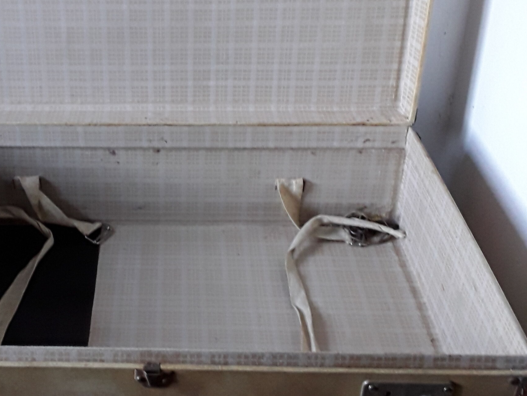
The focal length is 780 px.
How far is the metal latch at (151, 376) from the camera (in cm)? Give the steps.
Edge pixels: (134, 374), (174, 374)
Physical size ≈ 3.2 cm
Size in pixels = 174 − 134 = 40 px
Depth = focal length × physical size ÷ size in pixels = 780 × 3.2 ÷ 40 = 62.4 cm
